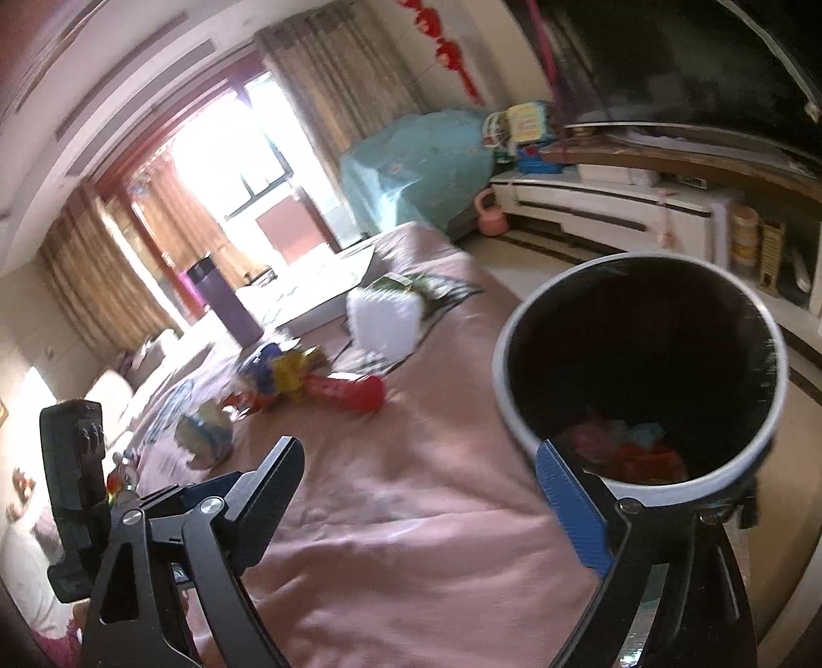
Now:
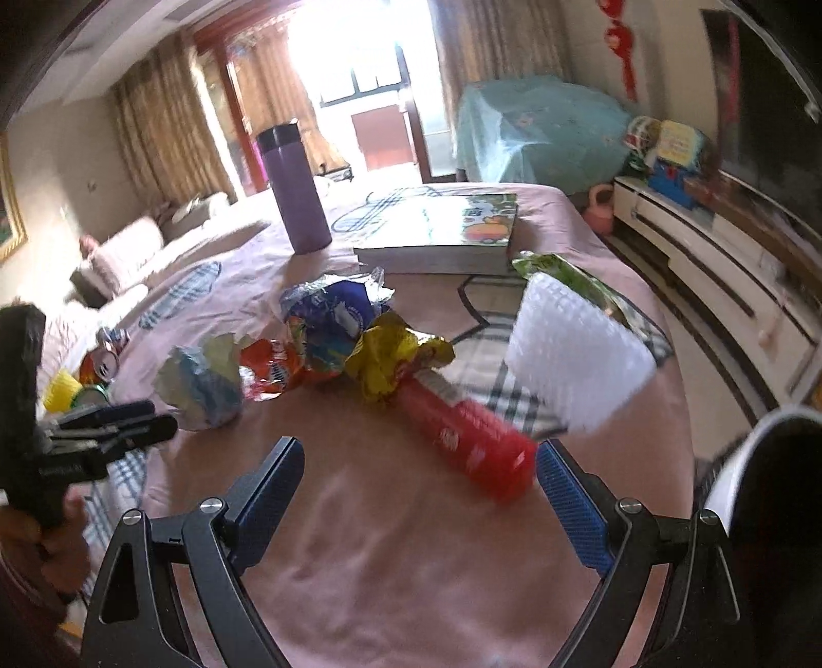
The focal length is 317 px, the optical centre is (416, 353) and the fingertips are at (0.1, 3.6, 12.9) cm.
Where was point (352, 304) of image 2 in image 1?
[275, 355]
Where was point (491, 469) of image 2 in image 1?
[356, 396]
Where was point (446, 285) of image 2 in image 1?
[335, 325]
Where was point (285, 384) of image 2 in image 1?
[251, 409]
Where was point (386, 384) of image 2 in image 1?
[297, 383]
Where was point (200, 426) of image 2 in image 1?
[211, 461]
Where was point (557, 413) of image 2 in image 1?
[393, 359]
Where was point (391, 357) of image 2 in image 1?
[296, 370]
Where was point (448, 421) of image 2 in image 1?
[327, 384]
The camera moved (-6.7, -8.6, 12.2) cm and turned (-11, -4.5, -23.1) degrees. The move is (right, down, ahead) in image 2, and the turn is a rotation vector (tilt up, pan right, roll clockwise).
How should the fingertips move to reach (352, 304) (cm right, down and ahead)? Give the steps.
In image 1: (275, 355)
Lens distortion: too large to triangulate
Depth by eye ≈ 21.3 cm
Right of the camera = (x − centre x) × depth / focal length = (352 − 416) × 21.3 / 317 = -4.3 cm
Down from the camera = (y − centre y) × depth / focal length = (304 − 353) × 21.3 / 317 = -3.3 cm
Offset = (right, down, depth) − fingertips = (-4.3, -3.3, 21.3) − (0.1, 3.6, 12.9) = (-4.4, -6.9, 8.4) cm
If I closed now, would that point be between the fingertips? no
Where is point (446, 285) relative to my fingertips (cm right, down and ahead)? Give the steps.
In image 1: (335, 325)
Lens distortion: too large to triangulate
Depth by eye ≈ 28.1 cm
Right of the camera = (x − centre x) × depth / focal length = (446 − 416) × 28.1 / 317 = 2.7 cm
Down from the camera = (y − centre y) × depth / focal length = (285 − 353) × 28.1 / 317 = -6.0 cm
Offset = (right, down, depth) − fingertips = (2.7, -6.0, 28.1) − (0.1, 3.6, 12.9) = (2.6, -9.6, 15.2) cm
If I closed now, would that point be between the fingertips? no
